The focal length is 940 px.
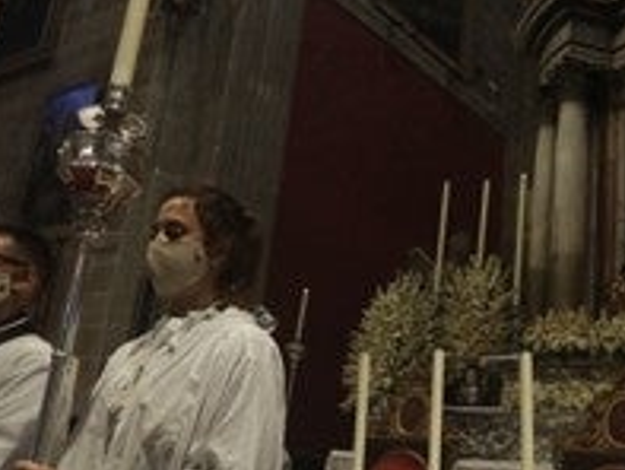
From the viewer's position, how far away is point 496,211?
10727 millimetres

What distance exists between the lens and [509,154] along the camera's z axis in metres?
11.3

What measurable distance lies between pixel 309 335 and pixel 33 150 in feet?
11.3

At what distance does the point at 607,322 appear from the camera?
5369 mm

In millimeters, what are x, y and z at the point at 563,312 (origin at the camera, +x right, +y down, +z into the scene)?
(1520, 470, 5739)

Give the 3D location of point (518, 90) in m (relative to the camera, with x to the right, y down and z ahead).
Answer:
(2.57, -1.81, 11.73)

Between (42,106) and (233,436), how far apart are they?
26.8ft

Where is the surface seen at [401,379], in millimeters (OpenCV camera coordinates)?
(534, 870, 5706)

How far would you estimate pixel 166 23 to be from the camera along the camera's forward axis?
780 centimetres

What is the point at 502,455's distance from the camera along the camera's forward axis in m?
5.23

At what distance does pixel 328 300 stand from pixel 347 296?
28 centimetres

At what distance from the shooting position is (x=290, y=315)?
7.84 m

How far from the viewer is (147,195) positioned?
727cm

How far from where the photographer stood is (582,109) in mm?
6431

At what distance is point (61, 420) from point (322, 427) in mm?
6475

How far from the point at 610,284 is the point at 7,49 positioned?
7041 mm

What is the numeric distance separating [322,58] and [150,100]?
170 cm

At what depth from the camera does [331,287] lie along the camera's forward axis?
8270 mm
